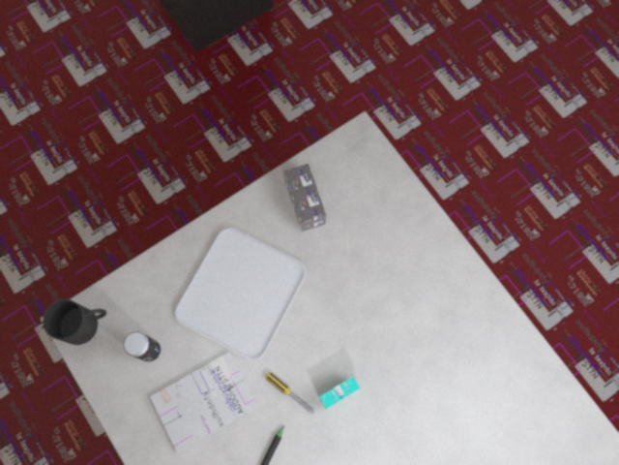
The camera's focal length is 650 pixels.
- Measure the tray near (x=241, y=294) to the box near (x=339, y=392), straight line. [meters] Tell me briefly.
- About 0.33 m apart.
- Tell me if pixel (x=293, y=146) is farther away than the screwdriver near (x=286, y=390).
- Yes
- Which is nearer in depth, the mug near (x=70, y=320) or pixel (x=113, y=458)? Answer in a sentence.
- The mug near (x=70, y=320) is nearer.
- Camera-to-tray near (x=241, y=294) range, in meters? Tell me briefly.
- About 1.52 m from the camera.
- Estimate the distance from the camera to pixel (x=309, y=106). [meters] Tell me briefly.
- 2.48 m, roughly.
